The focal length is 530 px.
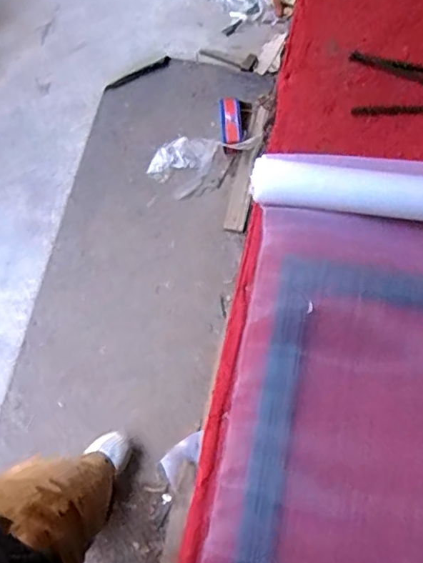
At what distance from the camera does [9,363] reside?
150.8 centimetres

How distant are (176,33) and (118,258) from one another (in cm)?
90.3

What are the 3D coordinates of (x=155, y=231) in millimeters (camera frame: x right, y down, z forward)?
(-173, -153, 1648)

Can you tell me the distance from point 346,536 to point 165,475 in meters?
0.836

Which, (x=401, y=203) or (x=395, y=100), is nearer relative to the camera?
(x=401, y=203)

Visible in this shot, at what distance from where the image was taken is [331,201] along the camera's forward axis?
2.444 ft

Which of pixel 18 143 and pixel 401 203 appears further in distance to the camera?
pixel 18 143

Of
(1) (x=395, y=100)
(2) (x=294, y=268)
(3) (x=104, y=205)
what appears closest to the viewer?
(2) (x=294, y=268)

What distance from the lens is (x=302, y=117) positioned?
0.866 metres

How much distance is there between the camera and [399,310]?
71.2cm

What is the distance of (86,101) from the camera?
6.032 feet

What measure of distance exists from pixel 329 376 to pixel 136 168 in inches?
48.75

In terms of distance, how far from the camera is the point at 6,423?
4.744ft

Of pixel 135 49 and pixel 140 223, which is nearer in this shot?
pixel 140 223

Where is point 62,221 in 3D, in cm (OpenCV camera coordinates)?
(-46.2, -18.7, 165.4)

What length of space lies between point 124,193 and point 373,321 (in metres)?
1.157

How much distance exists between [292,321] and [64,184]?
4.057 feet

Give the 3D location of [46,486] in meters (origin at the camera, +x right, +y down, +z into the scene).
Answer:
(-0.220, 0.273, 0.704)

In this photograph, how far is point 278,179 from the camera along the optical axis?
2.472 ft

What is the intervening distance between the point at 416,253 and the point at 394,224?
5.1cm

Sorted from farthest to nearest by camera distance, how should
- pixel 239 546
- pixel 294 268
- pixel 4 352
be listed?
1. pixel 4 352
2. pixel 294 268
3. pixel 239 546

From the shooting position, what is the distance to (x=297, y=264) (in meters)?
0.704

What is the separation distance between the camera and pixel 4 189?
1740 millimetres
